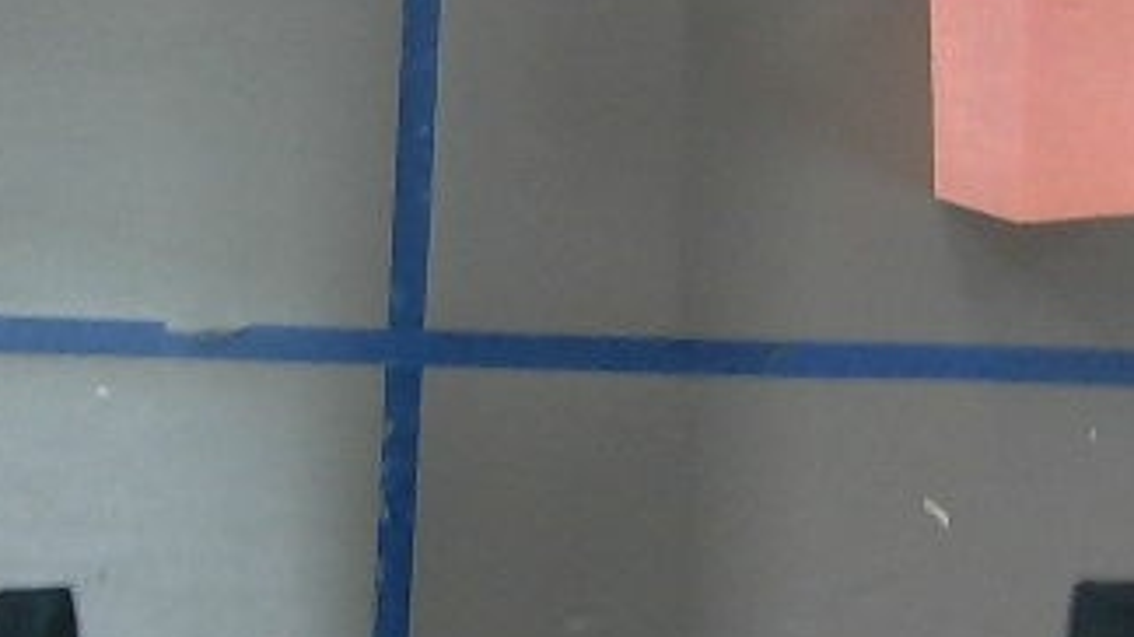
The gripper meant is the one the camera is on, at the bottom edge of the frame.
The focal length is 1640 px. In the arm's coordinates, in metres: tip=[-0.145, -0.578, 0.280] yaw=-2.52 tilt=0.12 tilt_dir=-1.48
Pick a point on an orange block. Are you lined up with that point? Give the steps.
Orange block: pixel (1097, 71)
Spot straight below the gripper: (455, 274)
Gap right in the picture: about 0.146 m
Gap up in the picture: about 0.051 m
Picture right, in the arm's axes = (cos(yaw), sin(yaw)) = (cos(-2.52), sin(-2.52)) = (-0.813, -0.582)
Picture up, in the arm's axes = (-sin(yaw), cos(yaw)) = (0.582, -0.813)
Move = gap right * picture right + gap up * picture up = 0.146 * (-0.813, -0.582) + 0.051 * (0.582, -0.813) = (-0.089, -0.126) m
New position = tip + move = (-0.145, -0.578) + (-0.089, -0.126) = (-0.234, -0.704) m
Length of the move = sqrt((-0.089)^2 + (-0.126)^2) = 0.154 m
Lined up (within 0.02 m)? 0.154 >= 0.02, so no
